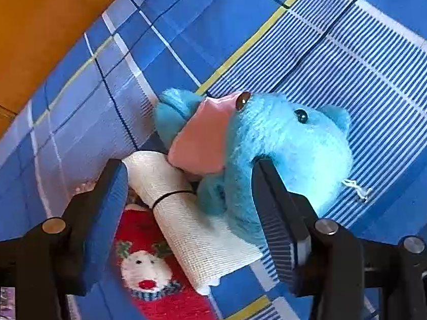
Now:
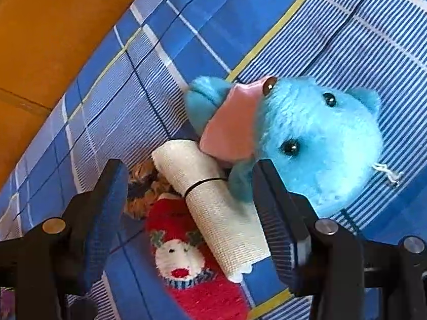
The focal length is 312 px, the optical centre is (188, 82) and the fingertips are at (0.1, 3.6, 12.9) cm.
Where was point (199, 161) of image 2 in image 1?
[167, 173]
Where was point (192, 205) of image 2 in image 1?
[160, 217]
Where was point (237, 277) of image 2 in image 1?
[205, 289]
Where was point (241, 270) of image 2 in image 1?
[210, 283]
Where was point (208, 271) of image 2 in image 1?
[175, 283]
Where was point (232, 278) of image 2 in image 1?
[200, 290]
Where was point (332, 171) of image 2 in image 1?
[303, 186]
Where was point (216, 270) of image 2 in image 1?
[183, 282]
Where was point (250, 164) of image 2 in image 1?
[220, 177]
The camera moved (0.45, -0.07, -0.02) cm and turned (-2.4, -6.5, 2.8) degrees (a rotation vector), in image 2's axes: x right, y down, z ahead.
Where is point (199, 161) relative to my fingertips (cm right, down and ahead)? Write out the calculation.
In image 1: (167, 173)
Lens distortion: small
Corrected for the turn = (167, 173) rotated by (2.4, 6.5, -2.8) degrees = (207, 159)
Parallax in x = 207 - 199 = 8 px, too small to triangulate
Estimated depth ≈ 20.6 cm
Right of the camera = (x - centre x) × depth / focal length = (199 - 188) × 20.6 / 312 = 0.7 cm
Down from the camera = (y - centre y) × depth / focal length = (161 - 82) × 20.6 / 312 = 5.2 cm
From the fingertips = (right, down, depth) - fingertips = (0.7, 5.2, 20.6) - (0.1, 3.6, 12.9) = (0.6, 1.6, 7.7) cm
Is that point where the fingertips would close? no
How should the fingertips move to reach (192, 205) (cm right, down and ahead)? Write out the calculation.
In image 1: (160, 217)
Lens distortion: too large to triangulate
Estimated depth ≈ 18.1 cm
Right of the camera ≈ 0.3 cm
Down from the camera ≈ 7.5 cm
From the fingertips = (right, down, depth) - fingertips = (0.3, 7.5, 18.1) - (0.1, 3.6, 12.9) = (0.2, 3.9, 5.2) cm
Is that point where the fingertips would close? no
